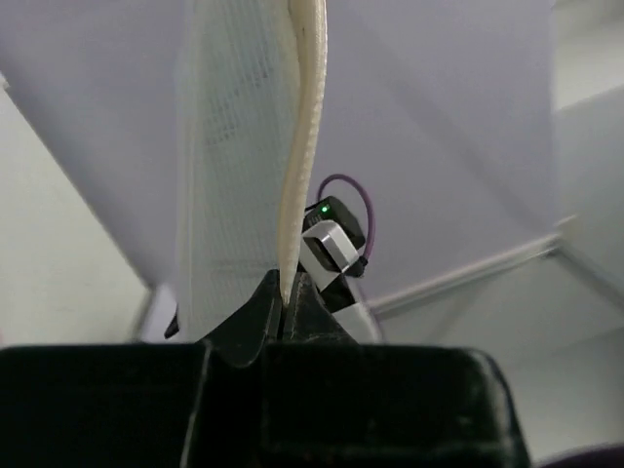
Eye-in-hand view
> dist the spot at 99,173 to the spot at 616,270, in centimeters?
My estimate is 135.3 cm.
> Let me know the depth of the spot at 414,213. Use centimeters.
Looks like 84.9 cm.
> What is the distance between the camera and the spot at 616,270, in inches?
42.5 in or so.
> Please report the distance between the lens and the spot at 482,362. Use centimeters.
I'd estimate 3.3 cm.
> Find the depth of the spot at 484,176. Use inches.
The camera is 32.6 in from the spot at 484,176.
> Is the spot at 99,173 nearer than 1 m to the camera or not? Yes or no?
yes
